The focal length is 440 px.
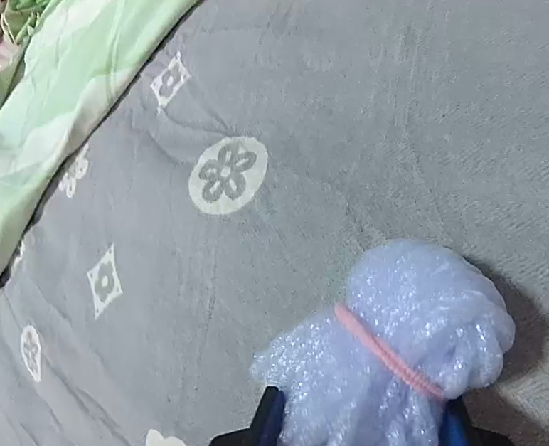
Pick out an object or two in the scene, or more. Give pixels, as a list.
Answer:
- pink rubber band (390,354)

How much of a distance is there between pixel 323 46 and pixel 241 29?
0.07 m

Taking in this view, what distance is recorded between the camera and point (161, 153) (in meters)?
0.25

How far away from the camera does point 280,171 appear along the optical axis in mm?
185

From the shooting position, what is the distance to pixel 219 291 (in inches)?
7.40

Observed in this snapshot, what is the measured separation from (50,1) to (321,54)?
55.4 cm

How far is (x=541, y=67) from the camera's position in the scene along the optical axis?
12.5 cm

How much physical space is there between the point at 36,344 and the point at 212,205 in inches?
8.26

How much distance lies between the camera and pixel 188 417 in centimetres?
18.3

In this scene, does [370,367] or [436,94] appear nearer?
[370,367]

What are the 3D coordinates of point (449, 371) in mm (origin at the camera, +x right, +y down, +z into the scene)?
(42, 36, 96)

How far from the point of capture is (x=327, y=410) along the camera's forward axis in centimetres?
10.0

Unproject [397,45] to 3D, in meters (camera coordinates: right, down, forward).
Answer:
(0.048, -0.075, 0.167)

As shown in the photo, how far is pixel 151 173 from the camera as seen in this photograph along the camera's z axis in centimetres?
25.1

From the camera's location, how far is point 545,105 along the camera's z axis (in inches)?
4.77

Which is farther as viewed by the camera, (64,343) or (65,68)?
(65,68)

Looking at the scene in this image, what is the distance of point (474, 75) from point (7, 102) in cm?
56.2

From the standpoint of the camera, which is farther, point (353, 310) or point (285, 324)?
point (285, 324)
